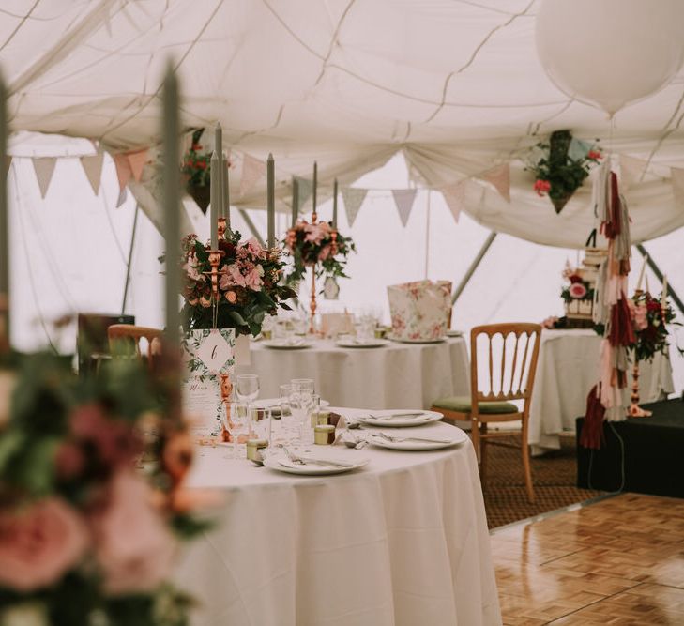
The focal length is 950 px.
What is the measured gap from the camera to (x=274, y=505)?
2154 millimetres

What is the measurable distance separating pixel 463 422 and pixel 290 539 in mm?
4750

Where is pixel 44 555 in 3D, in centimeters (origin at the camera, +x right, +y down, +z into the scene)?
(-20, 16, 64)

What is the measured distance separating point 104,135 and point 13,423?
7.21 meters

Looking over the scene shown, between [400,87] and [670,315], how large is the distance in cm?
266

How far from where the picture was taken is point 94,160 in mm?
7617

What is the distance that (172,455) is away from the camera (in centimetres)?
73

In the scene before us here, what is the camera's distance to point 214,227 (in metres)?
2.50

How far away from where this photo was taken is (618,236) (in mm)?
5109

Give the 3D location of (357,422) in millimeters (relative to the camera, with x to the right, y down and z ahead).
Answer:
(49, 337, 2920)

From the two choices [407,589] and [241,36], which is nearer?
[407,589]

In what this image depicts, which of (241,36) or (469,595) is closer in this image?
(469,595)

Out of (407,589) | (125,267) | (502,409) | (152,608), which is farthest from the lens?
(125,267)

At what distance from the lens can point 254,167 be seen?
819 cm

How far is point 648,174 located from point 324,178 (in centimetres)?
282

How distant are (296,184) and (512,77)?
2.70 meters

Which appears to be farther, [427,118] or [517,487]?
[427,118]

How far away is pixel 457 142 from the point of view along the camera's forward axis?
27.3ft

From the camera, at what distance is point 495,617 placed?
2.67m

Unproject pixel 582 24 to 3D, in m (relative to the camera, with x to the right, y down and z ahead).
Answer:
(0.93, -1.11, 3.67)

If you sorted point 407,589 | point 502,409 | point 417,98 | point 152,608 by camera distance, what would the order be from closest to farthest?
point 152,608
point 407,589
point 502,409
point 417,98

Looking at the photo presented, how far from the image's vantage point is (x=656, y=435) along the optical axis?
5.21m

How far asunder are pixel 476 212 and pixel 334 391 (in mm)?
3701
